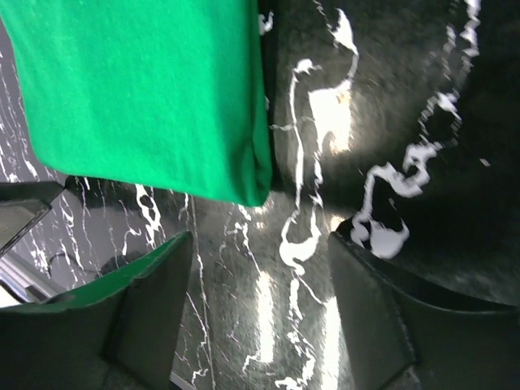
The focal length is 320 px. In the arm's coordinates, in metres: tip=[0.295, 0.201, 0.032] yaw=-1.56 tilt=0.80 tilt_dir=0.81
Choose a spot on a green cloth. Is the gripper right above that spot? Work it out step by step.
Green cloth: pixel (143, 89)
Where the gripper would land: (285, 223)
Offset right in the picture ~ -0.078 m
Offset up in the picture ~ 0.067 m
Picture right, in the arm's axes = (cos(yaw), sin(yaw)) = (cos(-1.56), sin(-1.56)) = (0.011, -1.000)
Picture up, in the arm's axes = (-sin(yaw), cos(yaw)) = (1.000, 0.011)
Move = offset right * picture right + offset up * picture up = -0.078 * (0.011, -1.000) + 0.067 * (1.000, 0.011) = (0.066, 0.079) m
Target = tip + move = (0.295, 0.201) + (0.066, 0.079) = (0.361, 0.280) m
Length of the move = sqrt(0.066**2 + 0.079**2) = 0.103 m
Lined up (within 0.02 m)? 0.103 >= 0.02, so no
